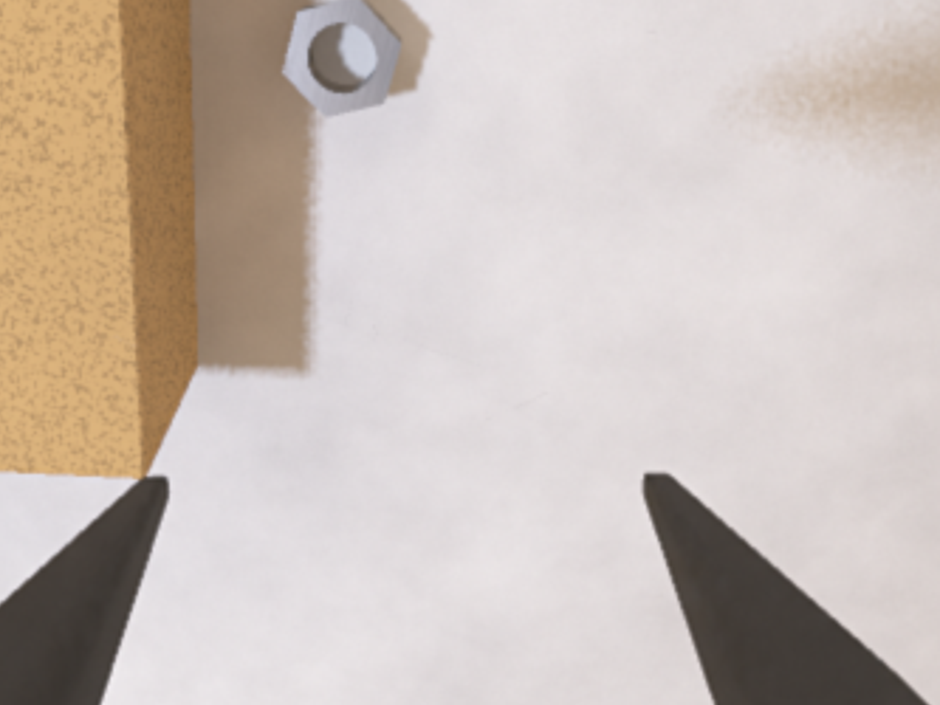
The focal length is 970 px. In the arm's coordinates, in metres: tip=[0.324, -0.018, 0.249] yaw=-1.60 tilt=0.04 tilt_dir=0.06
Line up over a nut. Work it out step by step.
Nut: pixel (326, 88)
Spot straight below the gripper: (407, 147)
Error right in the picture: about -0.025 m
Error up in the picture: about 0.021 m
Picture right, in the arm's axes = (cos(yaw), sin(yaw)) = (cos(-1.60), sin(-1.60)) = (-0.029, -1.000)
Picture up, in the arm's axes = (-sin(yaw), cos(yaw)) = (1.000, -0.029)
Move = error right * picture right + error up * picture up = -0.025 * (-0.029, -1.000) + 0.021 * (1.000, -0.029) = (0.022, 0.024) m
Goal = tip + move = (0.324, -0.018) + (0.022, 0.024) = (0.346, 0.006) m
Distance to move = sqrt(0.022^2 + 0.024^2) = 0.033 m
Lined up to begin with (within 0.02 m)? 0.033 >= 0.02, so no
